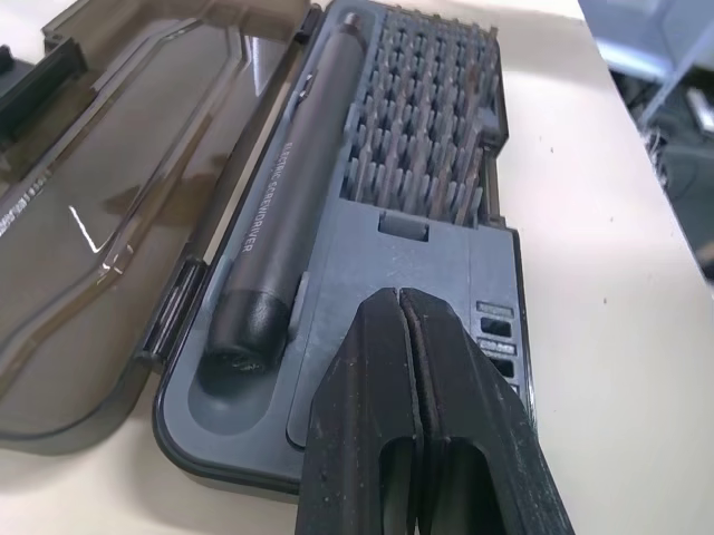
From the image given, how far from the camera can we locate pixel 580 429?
11.7 centimetres

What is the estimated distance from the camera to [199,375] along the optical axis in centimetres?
9.2

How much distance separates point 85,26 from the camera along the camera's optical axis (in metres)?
0.171

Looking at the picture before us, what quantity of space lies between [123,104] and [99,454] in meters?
0.118

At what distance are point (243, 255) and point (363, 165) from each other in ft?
0.167

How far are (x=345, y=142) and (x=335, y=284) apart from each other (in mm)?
54

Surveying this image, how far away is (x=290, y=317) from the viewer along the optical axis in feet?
0.324

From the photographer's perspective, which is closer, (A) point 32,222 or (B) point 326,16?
(A) point 32,222

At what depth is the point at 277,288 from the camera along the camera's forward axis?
0.098m

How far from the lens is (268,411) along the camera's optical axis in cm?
8.9

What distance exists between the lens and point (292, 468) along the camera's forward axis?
8.4 centimetres

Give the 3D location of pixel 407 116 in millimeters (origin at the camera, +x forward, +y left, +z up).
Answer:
(155, -18, 54)

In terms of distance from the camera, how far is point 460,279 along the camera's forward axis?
11.7cm

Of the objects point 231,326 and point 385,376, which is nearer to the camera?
point 385,376

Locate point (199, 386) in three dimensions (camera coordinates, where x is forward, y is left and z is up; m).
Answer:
(0.091, 0.033, -0.024)

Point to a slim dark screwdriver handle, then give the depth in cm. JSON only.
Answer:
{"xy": [283, 223], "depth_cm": 10.9}

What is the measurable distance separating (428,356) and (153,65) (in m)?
0.165

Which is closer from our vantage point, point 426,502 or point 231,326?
point 426,502
